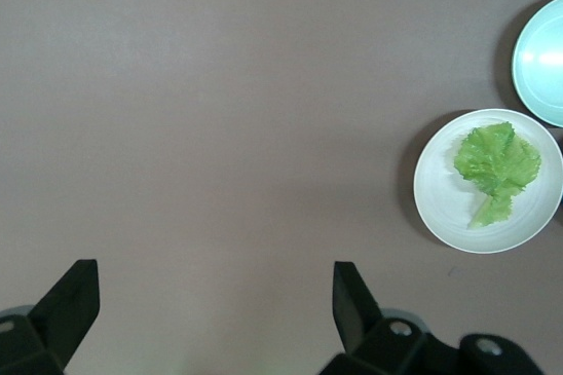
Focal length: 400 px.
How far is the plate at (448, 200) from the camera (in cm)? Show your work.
Actual span: about 22.6 cm
Edge pixels: (489, 109), (489, 253)
Apparent span = 253 - 109 = 144 px
Distance = focal length * actual span / apparent span = 400 * 22.6 / 144 = 62.8 cm
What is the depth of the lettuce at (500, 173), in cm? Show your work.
Actual span: about 14.6 cm
Edge pixels: (489, 126), (510, 215)
Apparent span = sqrt((510 - 489)^2 + (215 - 126)^2) = 91 px
Distance = focal length * actual span / apparent span = 400 * 14.6 / 91 = 64.2 cm
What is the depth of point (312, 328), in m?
0.670
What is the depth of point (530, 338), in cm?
66.0
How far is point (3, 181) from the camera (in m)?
0.651
